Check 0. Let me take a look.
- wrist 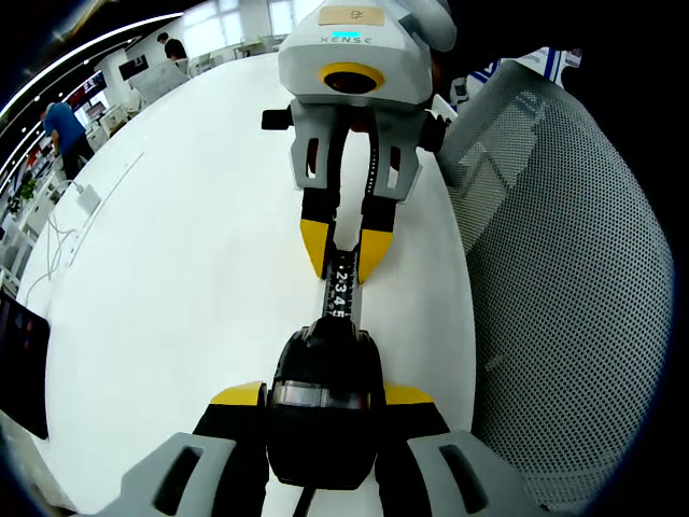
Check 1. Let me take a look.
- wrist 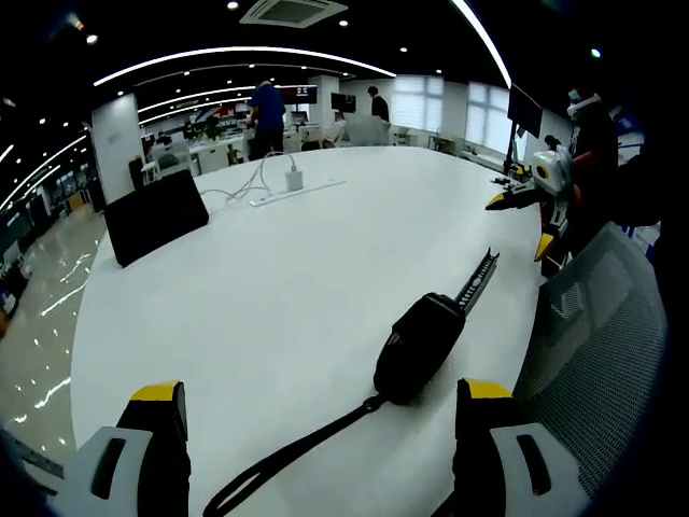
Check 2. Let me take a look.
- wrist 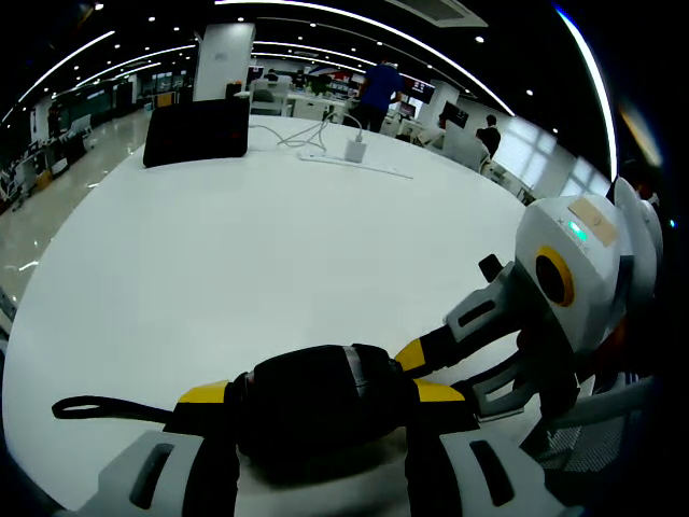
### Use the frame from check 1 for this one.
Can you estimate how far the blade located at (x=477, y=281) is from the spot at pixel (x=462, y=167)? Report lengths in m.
1.192 metres.

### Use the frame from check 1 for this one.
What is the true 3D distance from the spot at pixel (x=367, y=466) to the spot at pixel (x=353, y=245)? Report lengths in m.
0.314 metres.

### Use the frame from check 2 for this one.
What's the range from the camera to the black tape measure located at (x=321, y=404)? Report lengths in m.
0.070 metres.

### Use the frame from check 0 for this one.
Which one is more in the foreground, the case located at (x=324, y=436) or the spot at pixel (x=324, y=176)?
The case located at (x=324, y=436).

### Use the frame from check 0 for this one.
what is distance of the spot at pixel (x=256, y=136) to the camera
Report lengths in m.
0.303 metres.

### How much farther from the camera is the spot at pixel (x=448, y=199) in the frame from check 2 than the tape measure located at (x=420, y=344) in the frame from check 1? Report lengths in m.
0.364 metres.

